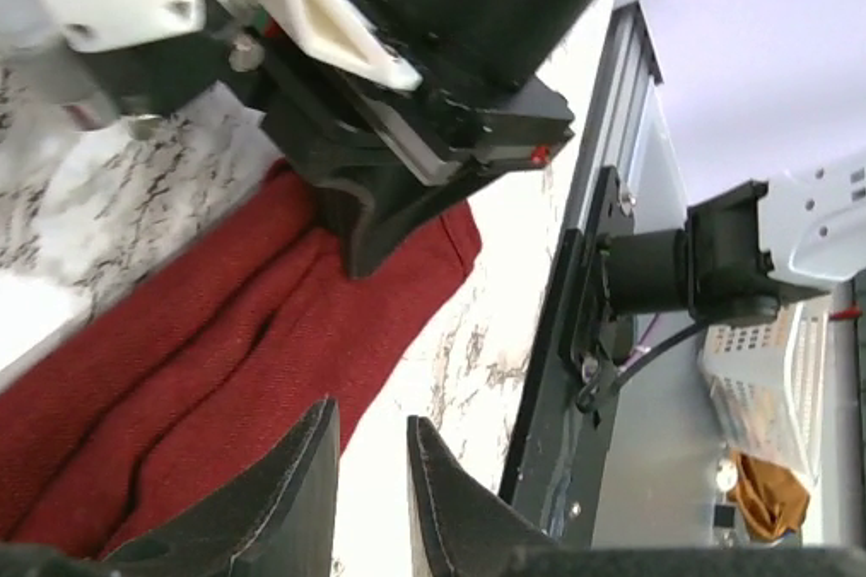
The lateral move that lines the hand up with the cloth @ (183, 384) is 5.7 cm left.
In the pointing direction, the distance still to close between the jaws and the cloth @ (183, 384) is 3.5 cm.
